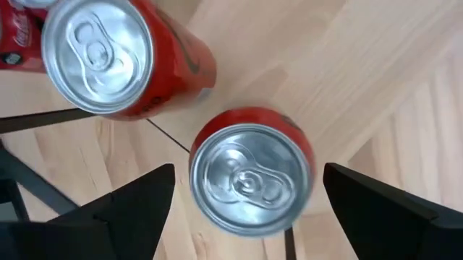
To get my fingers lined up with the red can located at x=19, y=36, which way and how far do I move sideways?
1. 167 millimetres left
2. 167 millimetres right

1

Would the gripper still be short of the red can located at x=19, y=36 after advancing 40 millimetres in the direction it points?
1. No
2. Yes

2

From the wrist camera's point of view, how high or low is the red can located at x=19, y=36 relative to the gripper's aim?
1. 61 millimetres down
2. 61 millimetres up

2

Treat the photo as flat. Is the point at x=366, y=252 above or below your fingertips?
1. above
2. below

2

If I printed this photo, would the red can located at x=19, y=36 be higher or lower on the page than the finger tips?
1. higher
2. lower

1

